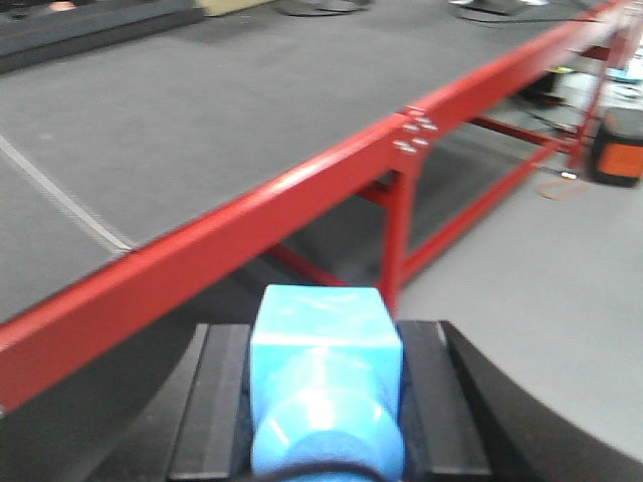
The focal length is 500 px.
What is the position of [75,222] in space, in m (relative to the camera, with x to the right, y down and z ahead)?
(-0.351, -0.002, 0.730)

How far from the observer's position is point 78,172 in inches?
33.38

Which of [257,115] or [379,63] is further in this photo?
[379,63]

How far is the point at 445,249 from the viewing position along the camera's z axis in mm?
1824

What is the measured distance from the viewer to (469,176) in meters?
2.199

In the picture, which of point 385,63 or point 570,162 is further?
point 570,162

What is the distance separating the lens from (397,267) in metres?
1.260

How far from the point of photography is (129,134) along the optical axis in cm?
95.7

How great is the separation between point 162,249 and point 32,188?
0.967ft

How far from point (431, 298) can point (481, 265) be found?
0.250 metres

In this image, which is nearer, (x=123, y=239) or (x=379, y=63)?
(x=123, y=239)

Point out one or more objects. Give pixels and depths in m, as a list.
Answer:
- light blue block [324, 371]: 0.097 m

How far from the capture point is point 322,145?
2.939ft

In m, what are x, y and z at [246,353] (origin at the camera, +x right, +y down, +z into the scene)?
(-0.015, 0.027, 0.104)

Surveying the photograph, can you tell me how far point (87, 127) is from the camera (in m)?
0.989

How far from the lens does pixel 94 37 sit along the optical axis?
4.539 feet

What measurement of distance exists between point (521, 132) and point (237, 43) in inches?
56.21

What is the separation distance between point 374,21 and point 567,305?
3.503 feet
